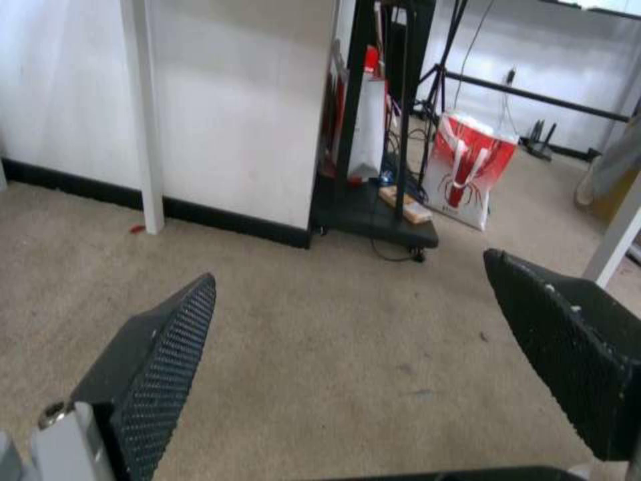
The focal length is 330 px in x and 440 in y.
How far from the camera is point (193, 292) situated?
0.099m

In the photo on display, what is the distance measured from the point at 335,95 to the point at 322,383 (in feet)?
2.415

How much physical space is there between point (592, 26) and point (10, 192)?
3477mm

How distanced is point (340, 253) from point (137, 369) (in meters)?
0.904

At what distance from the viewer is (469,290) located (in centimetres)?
96.5

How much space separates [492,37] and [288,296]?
257.4cm

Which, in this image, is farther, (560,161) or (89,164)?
(560,161)

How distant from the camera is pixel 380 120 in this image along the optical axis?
1.045 m

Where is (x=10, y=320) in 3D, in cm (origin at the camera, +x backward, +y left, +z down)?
(-60.6, 58.9, 10.3)

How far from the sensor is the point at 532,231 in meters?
1.411

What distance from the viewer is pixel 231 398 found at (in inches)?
22.53

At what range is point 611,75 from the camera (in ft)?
8.356

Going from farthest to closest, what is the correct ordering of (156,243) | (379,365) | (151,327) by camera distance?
1. (156,243)
2. (379,365)
3. (151,327)

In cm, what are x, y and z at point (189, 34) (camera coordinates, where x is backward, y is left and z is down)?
(-76.1, 31.3, -37.8)

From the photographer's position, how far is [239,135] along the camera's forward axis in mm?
846

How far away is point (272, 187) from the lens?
2.938 ft

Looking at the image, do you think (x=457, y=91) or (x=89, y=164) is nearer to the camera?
(x=89, y=164)

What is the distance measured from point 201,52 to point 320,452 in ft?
2.333

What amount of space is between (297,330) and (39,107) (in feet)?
2.700

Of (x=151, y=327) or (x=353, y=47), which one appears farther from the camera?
(x=353, y=47)

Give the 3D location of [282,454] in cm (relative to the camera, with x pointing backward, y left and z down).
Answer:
(-51.6, 6.2, 24.7)

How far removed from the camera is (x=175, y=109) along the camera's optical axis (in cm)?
82.9

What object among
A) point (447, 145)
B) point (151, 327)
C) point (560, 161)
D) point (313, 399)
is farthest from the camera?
point (560, 161)
